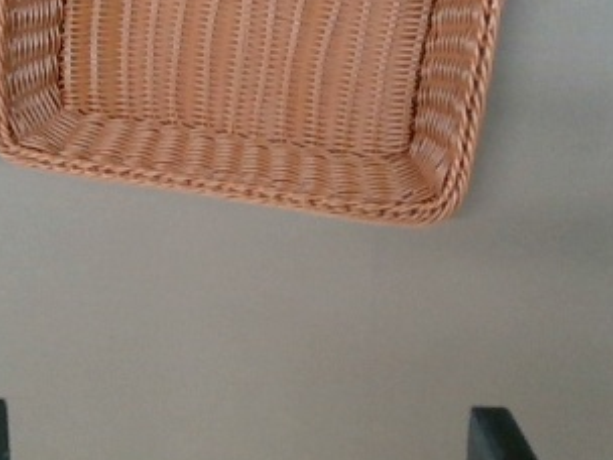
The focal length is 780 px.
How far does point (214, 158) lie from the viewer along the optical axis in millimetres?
572

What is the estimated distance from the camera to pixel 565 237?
2.025 feet

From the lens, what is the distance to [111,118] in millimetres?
594

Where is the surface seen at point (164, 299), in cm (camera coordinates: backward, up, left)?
(-63.6, -5.5, 11.5)

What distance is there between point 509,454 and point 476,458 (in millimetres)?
15

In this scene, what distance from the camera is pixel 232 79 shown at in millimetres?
583

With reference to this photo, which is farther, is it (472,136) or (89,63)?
(89,63)

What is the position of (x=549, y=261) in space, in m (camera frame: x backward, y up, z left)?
(-0.623, -0.024, -0.190)

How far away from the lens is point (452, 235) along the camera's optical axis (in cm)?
61.8

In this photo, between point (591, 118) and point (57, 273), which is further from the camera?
point (57, 273)

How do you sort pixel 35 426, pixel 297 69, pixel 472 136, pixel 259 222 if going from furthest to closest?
pixel 35 426 → pixel 259 222 → pixel 297 69 → pixel 472 136

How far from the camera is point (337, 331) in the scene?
64.1cm

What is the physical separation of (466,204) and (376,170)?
8.0 centimetres

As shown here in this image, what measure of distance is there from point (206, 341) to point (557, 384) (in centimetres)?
28.7

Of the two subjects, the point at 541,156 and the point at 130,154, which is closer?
the point at 130,154

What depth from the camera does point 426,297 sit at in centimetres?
63.2

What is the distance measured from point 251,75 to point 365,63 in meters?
0.087

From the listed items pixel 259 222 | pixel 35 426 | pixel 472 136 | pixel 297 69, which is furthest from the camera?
pixel 35 426

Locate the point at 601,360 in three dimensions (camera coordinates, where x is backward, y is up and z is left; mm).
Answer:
(-646, -103, -237)

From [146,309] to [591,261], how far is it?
1.168 feet

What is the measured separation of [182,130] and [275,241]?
113 mm

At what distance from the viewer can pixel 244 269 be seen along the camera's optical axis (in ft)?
2.059

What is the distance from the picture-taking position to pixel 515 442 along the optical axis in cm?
13.9
